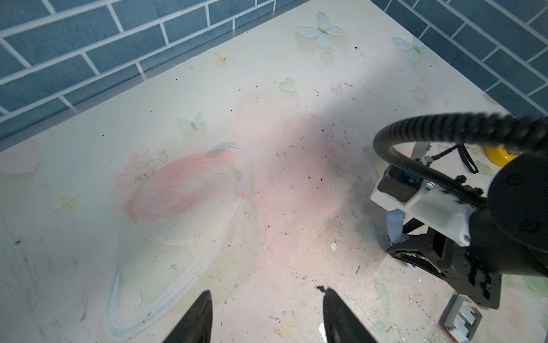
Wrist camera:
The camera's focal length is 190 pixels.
Euclidean distance the point at (94, 201) to the stapler near (396, 223) - 39.7 centimetres
viewer distance to the stapler near (396, 223) - 23.9 centimetres
Distance (the point at (394, 13), the point at (357, 97)) - 38.0 centimetres
